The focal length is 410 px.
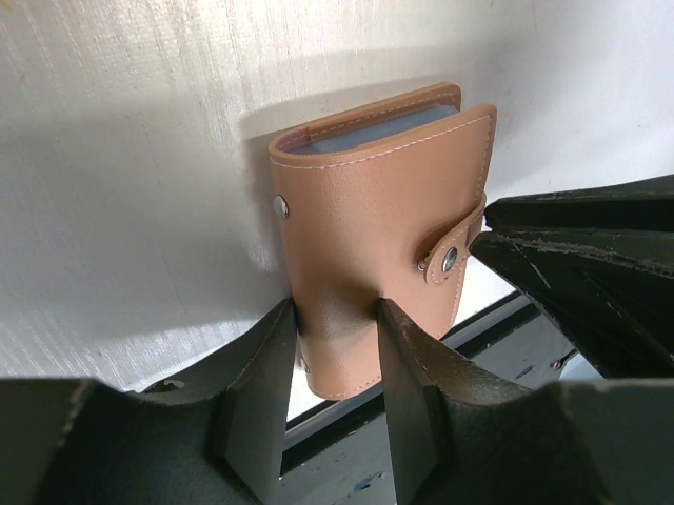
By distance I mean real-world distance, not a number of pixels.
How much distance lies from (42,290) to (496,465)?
109mm

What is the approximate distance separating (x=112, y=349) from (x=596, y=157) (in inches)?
9.66

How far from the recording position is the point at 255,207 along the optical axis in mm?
124

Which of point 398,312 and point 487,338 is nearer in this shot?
point 398,312

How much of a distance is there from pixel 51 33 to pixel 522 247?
5.48 inches

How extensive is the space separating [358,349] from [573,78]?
148 millimetres

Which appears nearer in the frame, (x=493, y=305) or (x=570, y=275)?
(x=570, y=275)

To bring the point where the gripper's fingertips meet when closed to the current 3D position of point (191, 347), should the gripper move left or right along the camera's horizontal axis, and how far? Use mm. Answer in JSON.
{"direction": "left", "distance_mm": 48}

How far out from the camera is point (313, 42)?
10.8 centimetres

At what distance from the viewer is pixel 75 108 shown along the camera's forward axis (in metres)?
0.087

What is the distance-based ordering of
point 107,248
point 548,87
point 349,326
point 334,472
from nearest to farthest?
point 107,248, point 349,326, point 548,87, point 334,472

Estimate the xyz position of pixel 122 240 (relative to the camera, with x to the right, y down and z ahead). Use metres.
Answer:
(-0.056, -0.005, 0.107)

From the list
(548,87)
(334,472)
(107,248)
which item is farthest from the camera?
(334,472)

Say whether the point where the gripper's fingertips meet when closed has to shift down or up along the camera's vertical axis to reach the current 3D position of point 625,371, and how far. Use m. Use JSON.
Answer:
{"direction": "down", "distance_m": 0.020}

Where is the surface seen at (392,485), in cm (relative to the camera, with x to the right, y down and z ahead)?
(3.9, 16.5, 30.0)

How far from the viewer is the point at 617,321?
131 mm

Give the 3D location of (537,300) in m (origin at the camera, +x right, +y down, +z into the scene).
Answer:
(0.072, 0.015, 0.149)

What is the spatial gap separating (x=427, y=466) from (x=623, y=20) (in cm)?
20.4

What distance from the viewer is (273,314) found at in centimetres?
12.5

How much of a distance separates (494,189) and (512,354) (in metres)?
0.155

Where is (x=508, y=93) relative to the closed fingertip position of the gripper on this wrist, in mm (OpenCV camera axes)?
(67, -82, 9)

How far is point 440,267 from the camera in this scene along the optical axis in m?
0.155

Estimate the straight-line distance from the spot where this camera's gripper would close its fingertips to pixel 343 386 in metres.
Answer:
0.038

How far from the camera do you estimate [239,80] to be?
103 millimetres

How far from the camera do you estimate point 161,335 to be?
12.9 cm

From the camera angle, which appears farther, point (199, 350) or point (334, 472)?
point (334, 472)

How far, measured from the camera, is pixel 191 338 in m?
0.136
